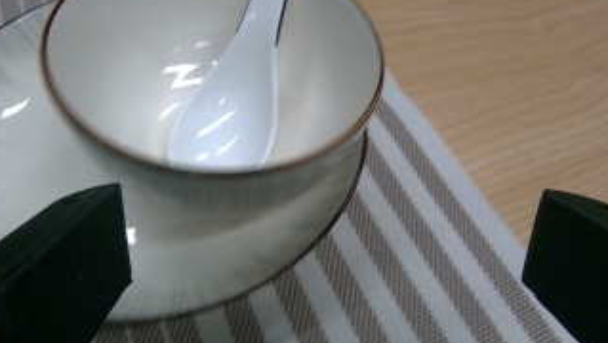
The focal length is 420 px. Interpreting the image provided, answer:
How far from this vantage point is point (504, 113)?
0.809ft

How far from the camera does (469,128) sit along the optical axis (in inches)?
9.32

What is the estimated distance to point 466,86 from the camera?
10.05 inches

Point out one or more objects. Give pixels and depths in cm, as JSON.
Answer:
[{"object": "striped placemat", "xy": [416, 332], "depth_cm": 16.9}, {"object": "white bowl", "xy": [113, 46], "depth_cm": 16.7}, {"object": "white ceramic spoon", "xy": [231, 103], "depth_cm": 17.0}]

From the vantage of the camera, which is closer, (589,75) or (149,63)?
(149,63)

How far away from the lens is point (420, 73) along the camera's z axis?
0.258 meters

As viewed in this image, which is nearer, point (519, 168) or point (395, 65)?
point (519, 168)

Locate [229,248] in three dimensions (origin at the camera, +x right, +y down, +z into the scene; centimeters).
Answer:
(-3.1, 3.2, 16.8)

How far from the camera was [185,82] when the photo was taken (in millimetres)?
187

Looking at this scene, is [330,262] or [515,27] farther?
[515,27]

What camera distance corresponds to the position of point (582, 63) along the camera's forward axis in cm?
28.1

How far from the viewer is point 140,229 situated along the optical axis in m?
0.170

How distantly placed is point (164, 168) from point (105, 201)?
0.031 m

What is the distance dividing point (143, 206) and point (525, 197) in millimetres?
186

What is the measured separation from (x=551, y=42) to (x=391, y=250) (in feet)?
0.671

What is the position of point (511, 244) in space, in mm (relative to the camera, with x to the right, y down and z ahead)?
(98, 35, 198)

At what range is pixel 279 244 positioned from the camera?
16.1 cm

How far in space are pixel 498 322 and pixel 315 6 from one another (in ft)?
0.507
